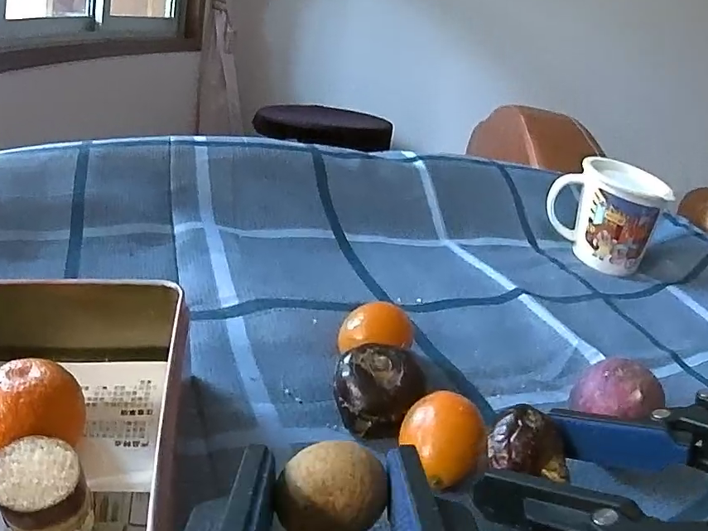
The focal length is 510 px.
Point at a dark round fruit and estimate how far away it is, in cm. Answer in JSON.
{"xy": [378, 379], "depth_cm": 22.1}
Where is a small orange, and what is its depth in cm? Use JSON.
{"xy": [28, 398], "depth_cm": 16.3}
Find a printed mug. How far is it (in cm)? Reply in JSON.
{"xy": [621, 200], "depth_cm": 40.0}
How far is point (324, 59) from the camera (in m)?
2.335
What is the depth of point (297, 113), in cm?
216.4
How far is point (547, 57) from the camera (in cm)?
206.9
